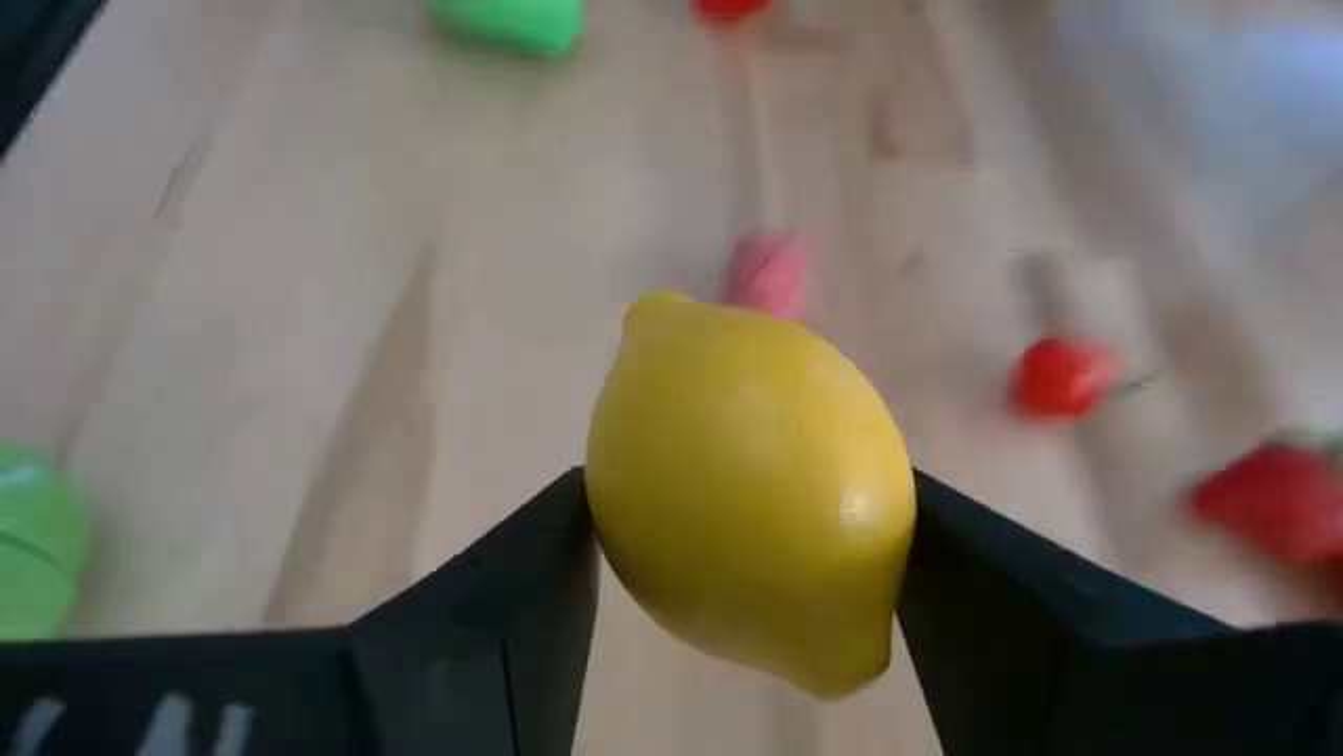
Side to side, the width of the yellow lemon is about 0.041 meters.
The nearer to the camera, of the red cherry at (1064, 374) and the yellow lemon, is the yellow lemon.
The width of the red cherry at (1064, 374) is 0.028 meters.
